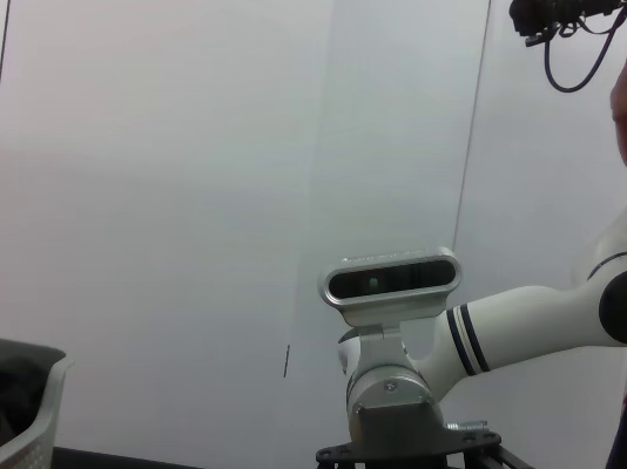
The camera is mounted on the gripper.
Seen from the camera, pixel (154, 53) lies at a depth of 87.2 centimeters.
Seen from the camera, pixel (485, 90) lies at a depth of 93.8 centimeters.
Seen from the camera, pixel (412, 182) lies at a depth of 91.1 centimeters.
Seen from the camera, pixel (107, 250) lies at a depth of 87.3 centimeters.
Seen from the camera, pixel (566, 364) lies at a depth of 107.5 centimeters.
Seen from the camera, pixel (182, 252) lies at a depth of 88.1 centimeters.
